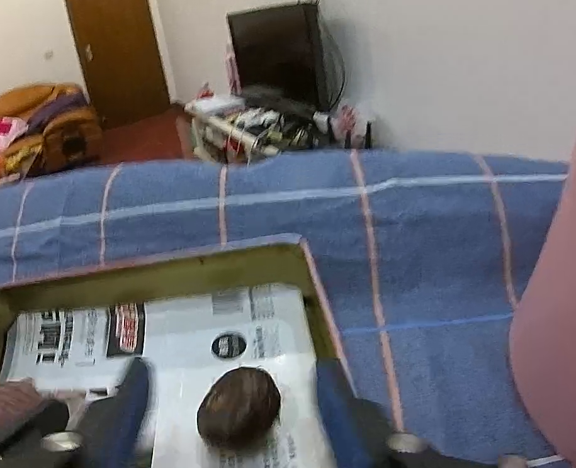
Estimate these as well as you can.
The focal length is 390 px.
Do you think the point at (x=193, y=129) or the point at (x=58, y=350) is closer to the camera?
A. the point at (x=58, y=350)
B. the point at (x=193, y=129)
A
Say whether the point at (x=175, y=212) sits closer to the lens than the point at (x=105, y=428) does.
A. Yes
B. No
B
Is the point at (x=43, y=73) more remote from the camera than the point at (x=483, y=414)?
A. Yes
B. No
A
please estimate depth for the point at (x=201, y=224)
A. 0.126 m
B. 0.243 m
B
